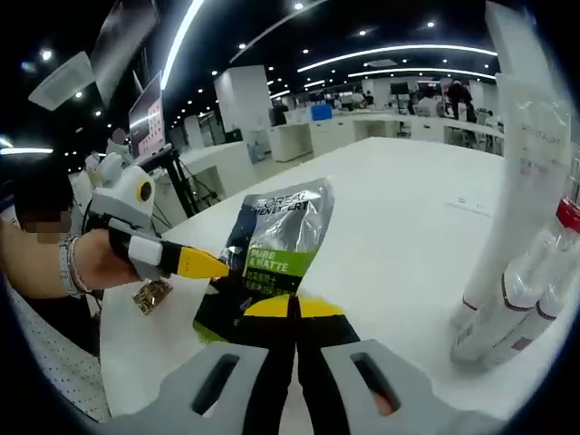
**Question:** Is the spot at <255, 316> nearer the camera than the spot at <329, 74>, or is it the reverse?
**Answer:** the spot at <255, 316>

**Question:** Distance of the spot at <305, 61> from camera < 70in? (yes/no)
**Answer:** no

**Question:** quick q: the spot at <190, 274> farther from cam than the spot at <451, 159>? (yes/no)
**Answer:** no

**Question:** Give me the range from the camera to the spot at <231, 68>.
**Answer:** 141.9in

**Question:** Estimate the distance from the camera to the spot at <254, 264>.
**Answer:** 5.6in

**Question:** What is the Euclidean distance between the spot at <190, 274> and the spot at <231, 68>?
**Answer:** 207.1in

